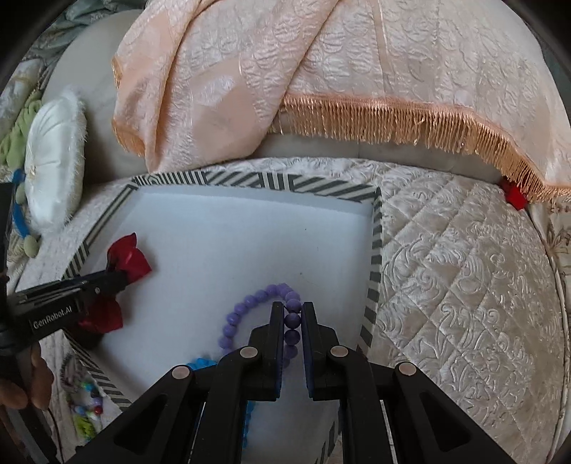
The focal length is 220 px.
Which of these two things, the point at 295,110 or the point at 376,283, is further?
the point at 295,110

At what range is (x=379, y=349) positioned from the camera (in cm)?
13.1

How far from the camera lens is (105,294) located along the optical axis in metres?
0.143

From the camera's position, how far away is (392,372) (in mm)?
65

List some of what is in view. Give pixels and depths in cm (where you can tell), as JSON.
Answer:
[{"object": "white round cushion", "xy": [53, 160]}, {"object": "peach fringed throw", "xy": [357, 71], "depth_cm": 16.2}, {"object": "blue bead bracelet", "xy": [200, 363]}, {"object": "purple bead bracelet", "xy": [246, 306]}]

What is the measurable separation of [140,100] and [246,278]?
0.324 meters

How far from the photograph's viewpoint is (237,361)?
6.7 cm

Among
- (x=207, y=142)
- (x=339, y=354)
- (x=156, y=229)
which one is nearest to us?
(x=339, y=354)

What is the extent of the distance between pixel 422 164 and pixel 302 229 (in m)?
0.208

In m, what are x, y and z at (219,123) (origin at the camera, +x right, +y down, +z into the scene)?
(-0.087, -0.167, 0.238)

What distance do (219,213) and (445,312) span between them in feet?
0.761

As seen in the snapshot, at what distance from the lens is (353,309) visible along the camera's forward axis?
0.146 metres

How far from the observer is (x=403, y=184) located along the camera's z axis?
22.3cm

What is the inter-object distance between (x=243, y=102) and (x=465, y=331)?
316mm

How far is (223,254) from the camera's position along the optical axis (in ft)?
0.629

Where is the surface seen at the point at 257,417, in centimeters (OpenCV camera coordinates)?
(-1.9, 10.6, 11.2)

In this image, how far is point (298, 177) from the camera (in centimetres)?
18.8

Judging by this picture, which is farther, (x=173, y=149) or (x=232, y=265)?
(x=173, y=149)
